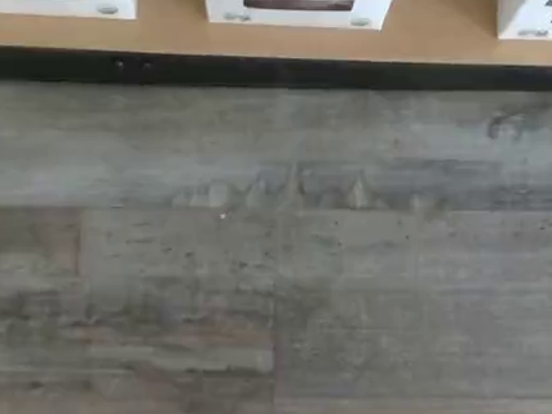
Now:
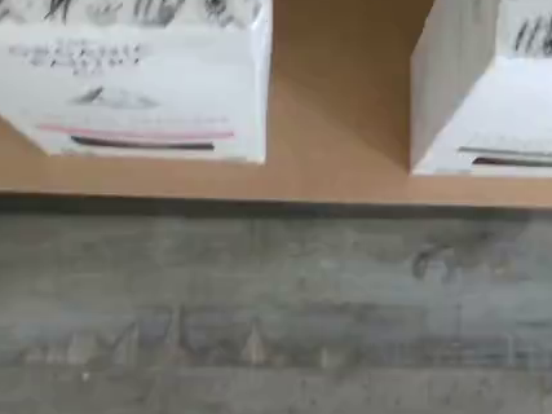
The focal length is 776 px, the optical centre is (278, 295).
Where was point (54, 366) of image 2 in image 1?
[198, 208]
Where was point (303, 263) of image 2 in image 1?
[398, 126]
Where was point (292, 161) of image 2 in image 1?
[403, 27]
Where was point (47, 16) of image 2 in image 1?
out of view
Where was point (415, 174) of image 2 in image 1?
[501, 38]
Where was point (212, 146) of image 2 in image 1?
[351, 6]
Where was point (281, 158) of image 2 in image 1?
[394, 26]
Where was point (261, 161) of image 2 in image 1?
[379, 28]
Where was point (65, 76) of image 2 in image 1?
out of view
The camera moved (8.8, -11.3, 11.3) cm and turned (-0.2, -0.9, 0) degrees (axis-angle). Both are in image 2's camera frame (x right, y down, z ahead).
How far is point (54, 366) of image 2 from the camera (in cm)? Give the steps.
In image 1: (198, 208)
Lens distortion: small
Corrected for the turn = (198, 208) rotated by (0.2, 0.9, 0) degrees = (210, 205)
Disparity in y = 205 - 366 = -161 px
Pixels from centre = 205 - 295 = -90 px
Depth = (focal length * move down - pixels from centre * move ahead) / disparity = (776 * (-11.3) - (-90) * 11.3) / (-161) = (-8768.8 - (-1017)) / (-161) = -7751.8 / (-161) = 48.1 cm
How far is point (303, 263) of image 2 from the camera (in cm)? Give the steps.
In image 1: (398, 126)
Lens distortion: small
Corrected for the turn = (398, 126) rotated by (0.2, 0.9, 0) degrees = (411, 123)
Disparity in y = 123 - 263 = -140 px
Pixels from centre = 123 - 295 = -172 px
Depth = (focal length * move down - pixels from centre * move ahead) / disparity = (776 * (-11.3) - (-172) * 11.3) / (-140) = (-8768.8 - (-1943.6)) / (-140) = -6825.2 / (-140) = 48.8 cm
